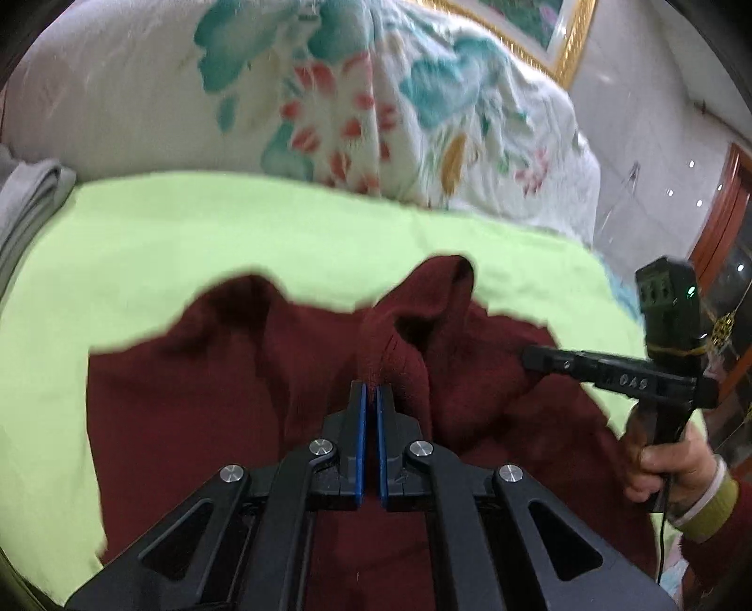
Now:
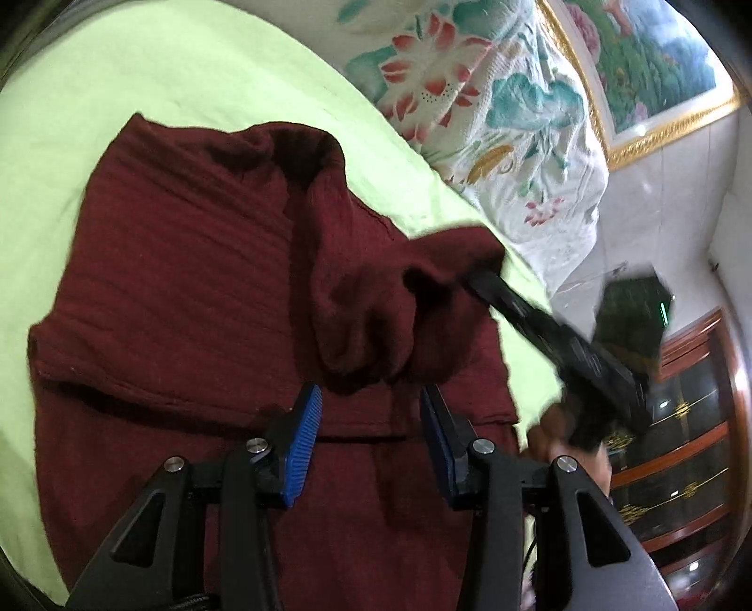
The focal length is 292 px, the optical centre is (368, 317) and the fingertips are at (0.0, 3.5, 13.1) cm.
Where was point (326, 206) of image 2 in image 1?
[282, 346]
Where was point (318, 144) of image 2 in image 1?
[251, 288]
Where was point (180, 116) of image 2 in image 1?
[131, 321]
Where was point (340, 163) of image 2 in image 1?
[281, 291]
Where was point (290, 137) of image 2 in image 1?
[225, 295]
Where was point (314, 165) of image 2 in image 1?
[261, 304]
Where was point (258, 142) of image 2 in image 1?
[195, 324]
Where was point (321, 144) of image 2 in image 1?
[253, 286]
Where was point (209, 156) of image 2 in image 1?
[164, 357]
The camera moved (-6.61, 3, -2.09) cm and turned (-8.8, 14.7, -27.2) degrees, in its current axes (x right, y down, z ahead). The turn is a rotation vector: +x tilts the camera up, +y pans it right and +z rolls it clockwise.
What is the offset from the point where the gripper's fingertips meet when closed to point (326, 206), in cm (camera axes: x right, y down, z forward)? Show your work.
Match in image 1: (282, 346)
Lens distortion: small
Corrected for the turn = (282, 346) rotated by (8.8, -14.7, 27.2) degrees = (200, 236)
Parallax in x = 200 - 326 = -126 px
Pixels from centre = 200 - 368 = -168 px
Depth = (focal length * move right - pixels from centre * move ahead) / parallax = (292 * (-6.61) - (-168) * (-2.09)) / (-126) = (-1930.12 - 351.12) / (-126) = -2281.24 / (-126) = 18.1 cm
Right of the camera ~ -2.8 cm
Down from the camera ~ -7.3 cm
Offset = (right, down, depth) - fingertips = (-2.8, -7.3, 18.1) - (0.0, 3.5, 13.1) = (-2.8, -10.8, 5.0) cm
Between the fingers? no
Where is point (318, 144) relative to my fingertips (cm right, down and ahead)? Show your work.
Match in image 1: (251, 288)
Lens distortion: large, but it mostly cancels out here
Corrected for the turn = (251, 288) rotated by (8.8, -14.7, 27.2) degrees = (192, 155)
Parallax in x = 192 - 318 = -126 px
Pixels from centre = 192 - 368 = -176 px
Depth = (focal length * move right - pixels from centre * move ahead) / parallax = (292 * (-6.61) - (-176) * (-2.09)) / (-126) = (-1930.12 - 367.84) / (-126) = -2297.96 / (-126) = 18.2 cm
Right of the camera ~ -3.7 cm
Down from the camera ~ -12.4 cm
Offset = (right, down, depth) - fingertips = (-3.7, -12.4, 18.2) - (0.0, 3.5, 13.1) = (-3.7, -15.9, 5.1) cm
Between the fingers? no
